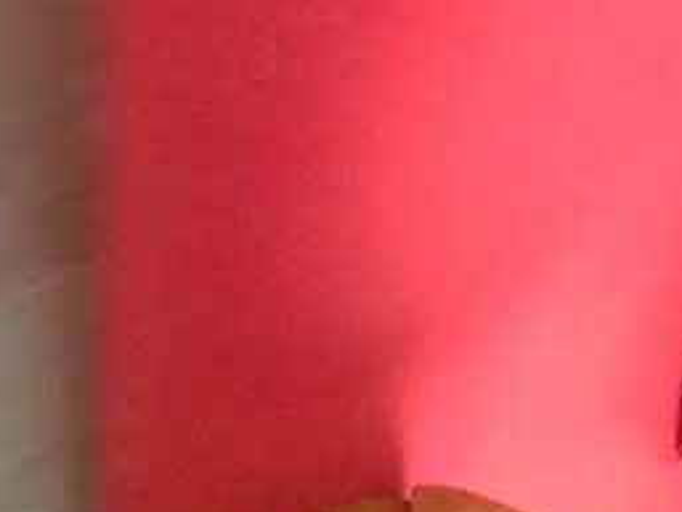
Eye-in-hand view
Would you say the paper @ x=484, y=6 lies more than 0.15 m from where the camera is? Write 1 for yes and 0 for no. 0
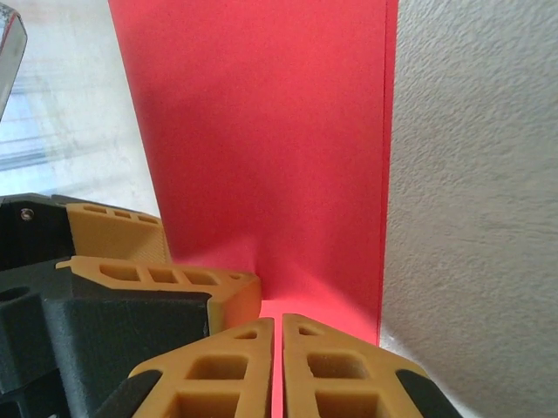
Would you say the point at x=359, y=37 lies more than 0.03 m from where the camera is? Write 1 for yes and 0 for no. 1
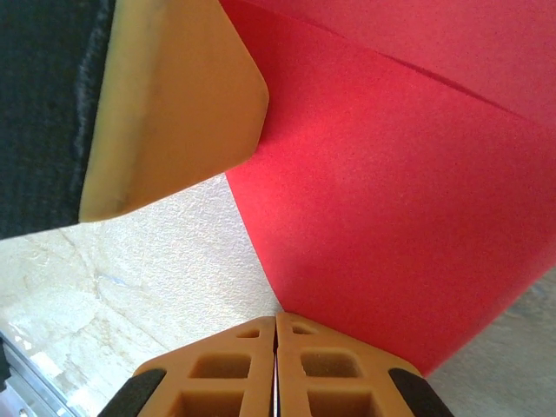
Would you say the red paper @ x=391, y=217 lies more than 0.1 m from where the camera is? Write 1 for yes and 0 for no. 0
